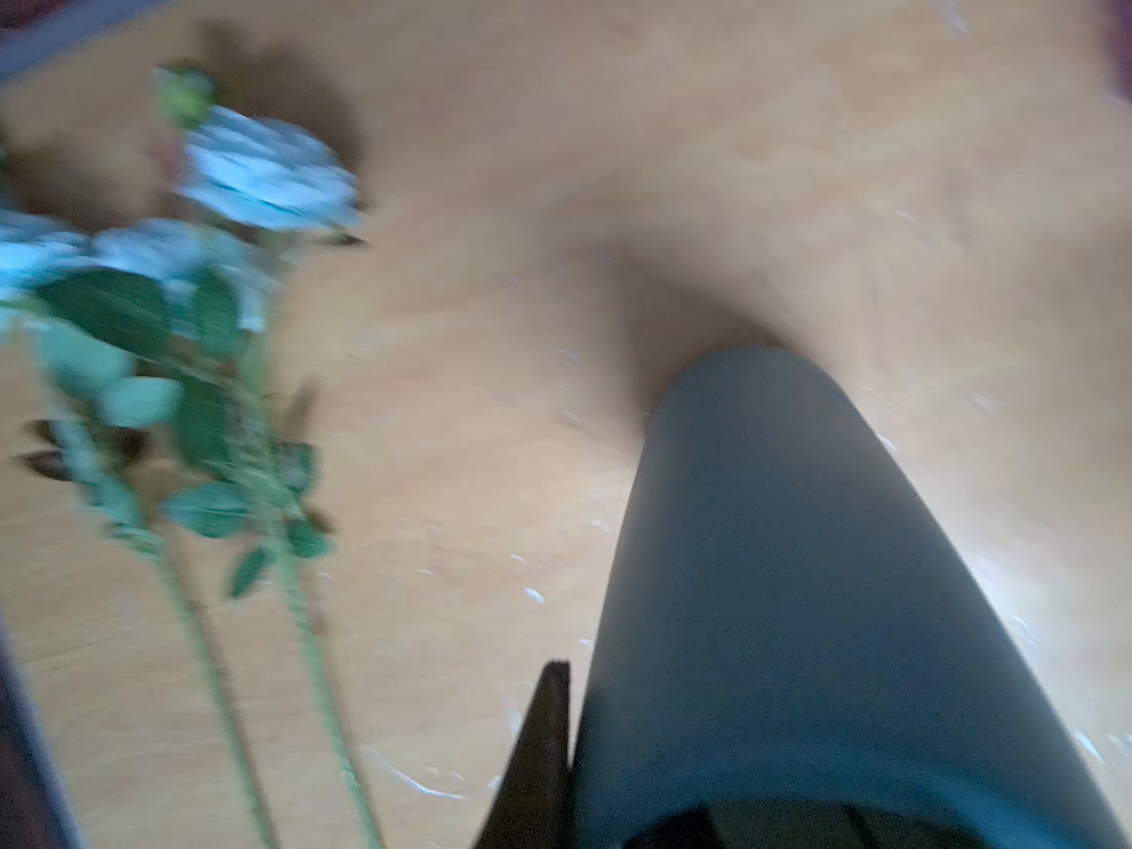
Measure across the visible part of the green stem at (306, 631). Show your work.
True span ≈ 24.3 cm
Edge pixels: (242, 361), (343, 782)
Span in the image = √((343 − 242)² + (782 − 361)²) = 433 px
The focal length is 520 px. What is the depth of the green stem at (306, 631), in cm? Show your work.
Depth = focal length × true span / span in the image = 520 × 24.3 / 433 = 29.2 cm
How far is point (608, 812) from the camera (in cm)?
6.4
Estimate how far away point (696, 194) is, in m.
0.25
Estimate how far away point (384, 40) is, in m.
0.26
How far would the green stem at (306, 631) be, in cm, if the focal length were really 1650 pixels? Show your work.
Depth = focal length × true span / span in the image = 1650 × 24.3 / 433 = 92.6 cm
